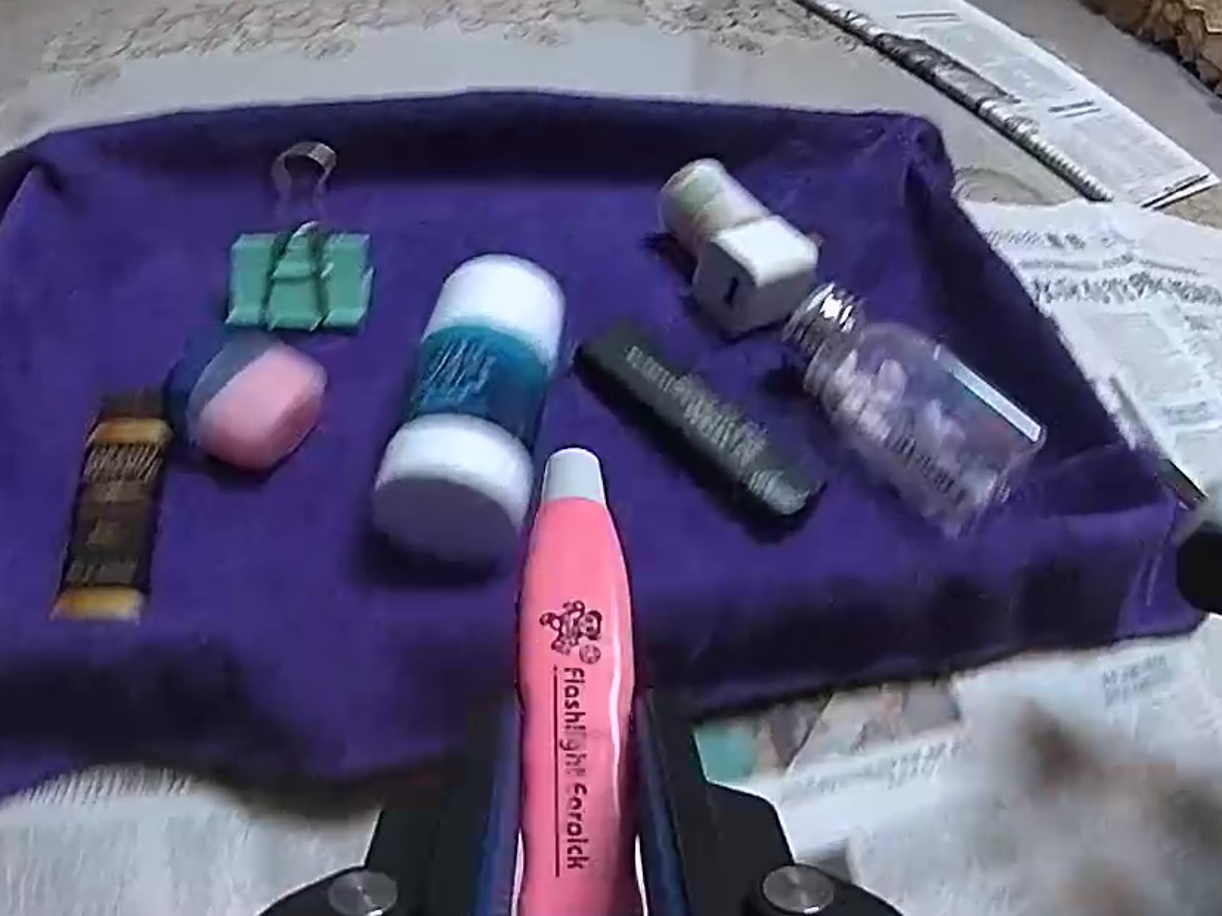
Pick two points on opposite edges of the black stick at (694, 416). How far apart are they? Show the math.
Actual size ≈ 7.7 cm
Opposite edges: (602, 335), (804, 512)
Size in the image = sqrt((804 - 602)^2 + (512 - 335)^2) = 269 px
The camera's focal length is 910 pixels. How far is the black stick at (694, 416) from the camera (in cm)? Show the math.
Distance from the camera = focal length * actual size / size in the image = 910 * 7.7 / 269 = 26.0 cm
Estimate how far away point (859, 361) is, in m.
0.251
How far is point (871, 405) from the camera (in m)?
0.248
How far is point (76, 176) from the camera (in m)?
0.258
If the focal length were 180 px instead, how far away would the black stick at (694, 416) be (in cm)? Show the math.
Distance from the camera = focal length * actual size / size in the image = 180 * 7.7 / 269 = 5.2 cm
